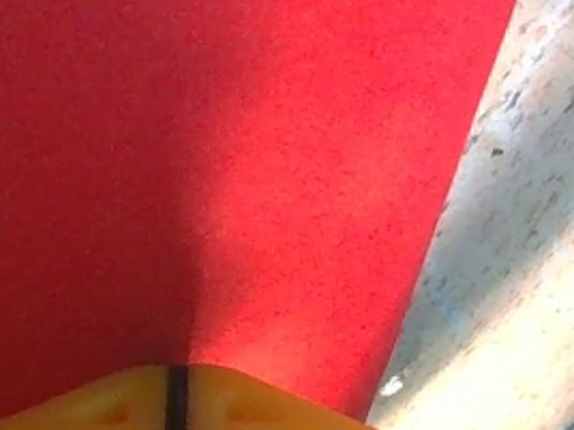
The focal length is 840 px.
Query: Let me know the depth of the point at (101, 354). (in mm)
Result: 81 millimeters
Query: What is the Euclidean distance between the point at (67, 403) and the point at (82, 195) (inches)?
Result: 1.0 inches
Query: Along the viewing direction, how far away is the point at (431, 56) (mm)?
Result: 91 millimeters
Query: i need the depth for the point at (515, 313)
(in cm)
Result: 20.3 centimeters
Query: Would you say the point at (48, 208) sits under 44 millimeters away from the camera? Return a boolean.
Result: false
